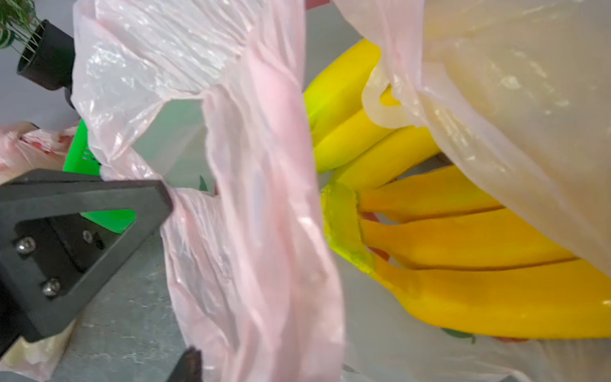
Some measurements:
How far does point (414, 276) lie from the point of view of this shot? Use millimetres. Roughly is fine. 234
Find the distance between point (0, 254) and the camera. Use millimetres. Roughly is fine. 125
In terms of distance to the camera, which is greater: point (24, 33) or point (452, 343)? point (24, 33)
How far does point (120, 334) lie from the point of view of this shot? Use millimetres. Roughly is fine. 423
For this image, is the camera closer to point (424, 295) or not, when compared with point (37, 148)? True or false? true
